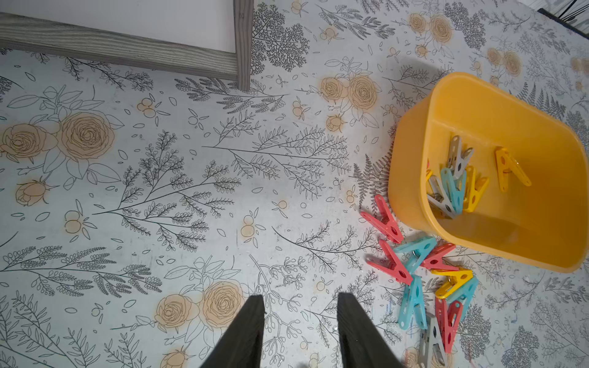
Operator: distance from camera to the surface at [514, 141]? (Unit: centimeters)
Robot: 27
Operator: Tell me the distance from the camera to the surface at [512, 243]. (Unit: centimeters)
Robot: 28
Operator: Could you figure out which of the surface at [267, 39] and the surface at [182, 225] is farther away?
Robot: surface at [267, 39]
